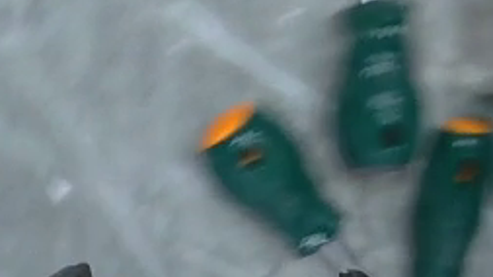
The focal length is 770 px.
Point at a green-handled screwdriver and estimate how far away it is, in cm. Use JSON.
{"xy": [462, 151], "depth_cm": 28.1}
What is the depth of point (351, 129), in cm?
27.5
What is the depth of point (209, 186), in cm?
29.8
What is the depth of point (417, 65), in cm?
29.4
